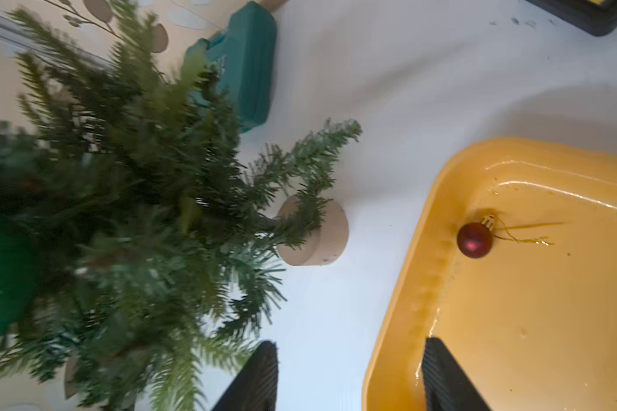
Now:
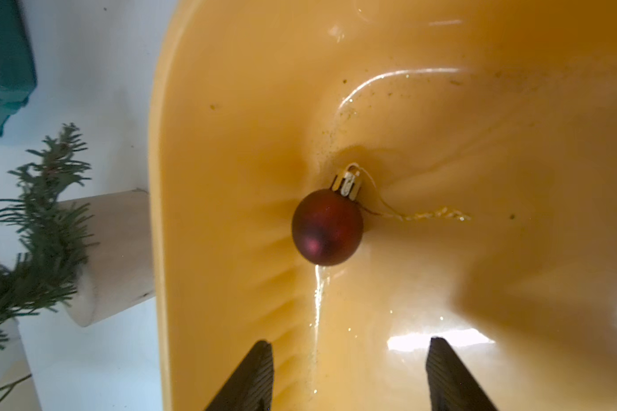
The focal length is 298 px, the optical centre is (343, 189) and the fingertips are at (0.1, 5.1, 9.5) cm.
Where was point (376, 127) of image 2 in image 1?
[504, 202]
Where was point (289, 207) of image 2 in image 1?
[453, 227]
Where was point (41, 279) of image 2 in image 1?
[299, 230]
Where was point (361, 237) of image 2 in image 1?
[490, 248]
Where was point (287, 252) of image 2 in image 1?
[447, 249]
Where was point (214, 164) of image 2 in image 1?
[444, 198]
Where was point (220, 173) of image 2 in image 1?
[443, 202]
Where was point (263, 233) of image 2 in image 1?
[444, 235]
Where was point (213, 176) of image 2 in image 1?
[442, 203]
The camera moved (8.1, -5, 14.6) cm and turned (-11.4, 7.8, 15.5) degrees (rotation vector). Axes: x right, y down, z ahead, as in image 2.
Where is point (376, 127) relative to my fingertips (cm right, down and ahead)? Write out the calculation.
In image 1: (504, 202)
Lens distortion: small
Without the rotation = (504, 202) rotated by (11.4, -7.8, -15.5) degrees = (448, 107)
Disparity in x = 448 − 376 = 72 px
Pixels from centre = 448 − 343 = 105 px
Depth = (focal length × move right − pixels from centre × move ahead) / disparity = (298 × 8.1 − 105 × 14.6) / 72 = (2413.8 − 1533) / 72 = 880.8 / 72 = 12.2 cm
Right of the camera = (x − centre x) × depth / focal length = (376 − 343) × 12.2 / 298 = 1.4 cm
Down from the camera = (y − centre y) × depth / focal length = (127 − 189) × 12.2 / 298 = -2.5 cm
Offset = (right, down, depth) − fingertips = (1.4, -2.5, 12.2) − (0.1, 5.1, 9.5) = (1.3, -7.6, 2.7) cm
If I closed now, would that point be between the fingertips? no
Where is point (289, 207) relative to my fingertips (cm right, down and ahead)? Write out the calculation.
In image 1: (453, 227)
Lens distortion: small
Without the rotation = (453, 227) rotated by (11.4, -7.8, -15.5) degrees = (408, 143)
Disparity in x = 408 − 289 = 119 px
Pixels from centre = 408 − 343 = 65 px
Depth = (focal length × move right − pixels from centre × move ahead) / disparity = (298 × 8.1 − 65 × 14.6) / 119 = (2413.8 − 949) / 119 = 1464.8 / 119 = 12.3 cm
Right of the camera = (x − centre x) × depth / focal length = (289 − 343) × 12.3 / 298 = -2.2 cm
Down from the camera = (y − centre y) × depth / focal length = (207 − 189) × 12.3 / 298 = 0.7 cm
Offset = (right, down, depth) − fingertips = (-2.2, 0.7, 12.3) − (0.1, 5.1, 9.5) = (-2.3, -4.4, 2.8) cm
If I closed now, would that point be between the fingertips? no
